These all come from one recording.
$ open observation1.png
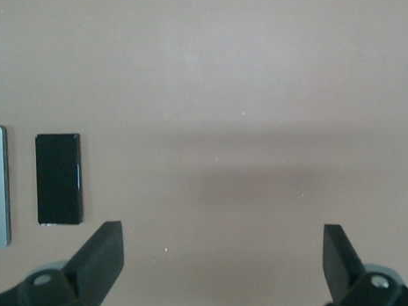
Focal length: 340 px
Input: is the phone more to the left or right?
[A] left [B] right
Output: [A] left
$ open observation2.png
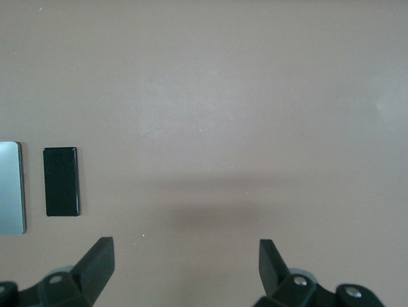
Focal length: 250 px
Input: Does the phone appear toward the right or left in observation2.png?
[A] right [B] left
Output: [B] left
